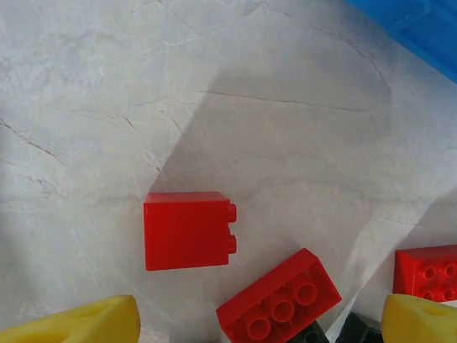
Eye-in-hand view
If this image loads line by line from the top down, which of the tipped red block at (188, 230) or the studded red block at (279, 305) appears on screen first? The tipped red block
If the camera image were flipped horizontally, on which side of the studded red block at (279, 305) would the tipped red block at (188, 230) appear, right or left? Right
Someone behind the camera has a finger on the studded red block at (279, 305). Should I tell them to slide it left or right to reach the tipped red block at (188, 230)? Left
